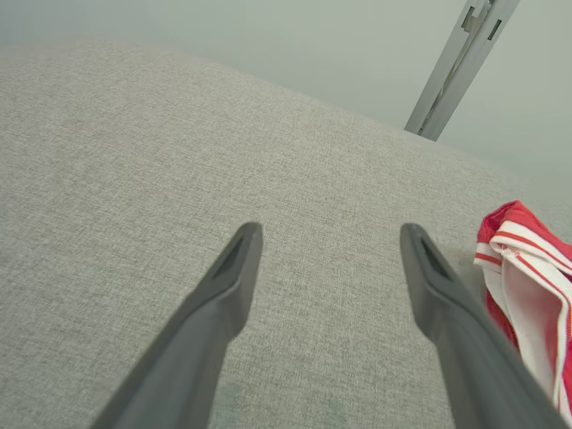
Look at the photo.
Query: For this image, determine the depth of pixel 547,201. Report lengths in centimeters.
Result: 35.3
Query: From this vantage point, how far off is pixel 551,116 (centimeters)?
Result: 62.6
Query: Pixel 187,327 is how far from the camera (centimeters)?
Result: 7.0
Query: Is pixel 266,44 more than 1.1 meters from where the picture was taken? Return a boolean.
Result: False
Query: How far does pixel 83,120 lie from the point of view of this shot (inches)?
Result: 10.4
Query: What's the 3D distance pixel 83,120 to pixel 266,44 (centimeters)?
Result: 47.5
